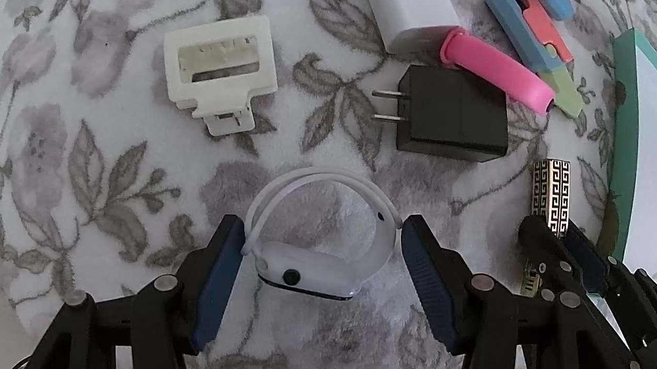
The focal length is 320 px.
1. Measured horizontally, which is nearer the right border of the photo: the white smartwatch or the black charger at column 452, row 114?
the black charger
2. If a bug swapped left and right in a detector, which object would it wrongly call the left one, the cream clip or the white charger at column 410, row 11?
the white charger
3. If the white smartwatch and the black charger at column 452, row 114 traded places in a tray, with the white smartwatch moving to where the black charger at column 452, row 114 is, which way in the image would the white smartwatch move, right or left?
right
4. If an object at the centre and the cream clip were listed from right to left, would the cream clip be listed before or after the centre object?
after
